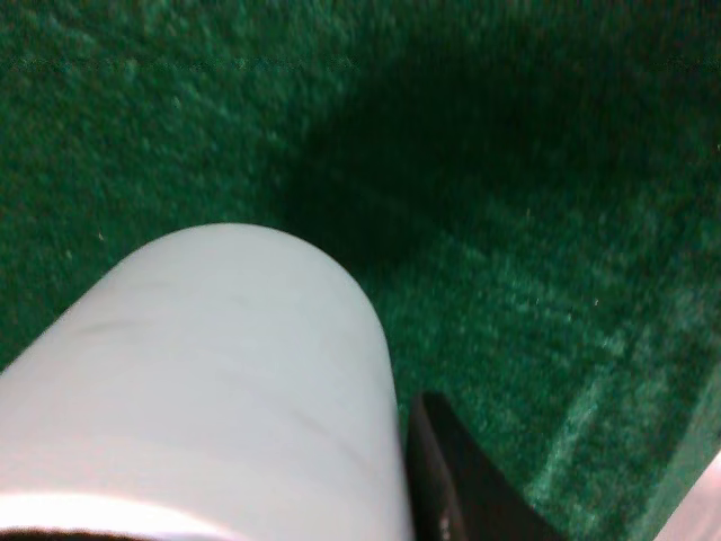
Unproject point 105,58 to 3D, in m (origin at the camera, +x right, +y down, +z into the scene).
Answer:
(-0.080, -0.066, 0.217)

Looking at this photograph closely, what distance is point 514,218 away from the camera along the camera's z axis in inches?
9.51

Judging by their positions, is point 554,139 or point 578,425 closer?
point 554,139

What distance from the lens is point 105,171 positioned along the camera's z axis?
223mm

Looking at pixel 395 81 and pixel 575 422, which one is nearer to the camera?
pixel 395 81

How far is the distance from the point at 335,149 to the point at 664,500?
0.187 metres

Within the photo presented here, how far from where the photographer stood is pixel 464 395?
251mm

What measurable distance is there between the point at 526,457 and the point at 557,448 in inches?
0.47

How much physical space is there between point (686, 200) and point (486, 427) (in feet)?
0.359

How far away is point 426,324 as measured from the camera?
244 millimetres

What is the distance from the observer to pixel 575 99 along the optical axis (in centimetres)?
23.6

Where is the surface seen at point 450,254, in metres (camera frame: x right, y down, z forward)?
(0.032, -0.005, 0.241)

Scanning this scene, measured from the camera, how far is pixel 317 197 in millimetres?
232

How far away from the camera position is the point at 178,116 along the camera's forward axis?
222mm

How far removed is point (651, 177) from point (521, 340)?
74 mm

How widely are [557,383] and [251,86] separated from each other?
15.2cm

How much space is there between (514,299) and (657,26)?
104 millimetres

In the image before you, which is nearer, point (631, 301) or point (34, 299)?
point (34, 299)

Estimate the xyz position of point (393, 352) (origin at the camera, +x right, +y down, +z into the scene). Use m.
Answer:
(0.012, 0.030, 0.244)

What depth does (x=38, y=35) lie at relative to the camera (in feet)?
0.700

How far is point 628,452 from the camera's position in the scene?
0.263 m
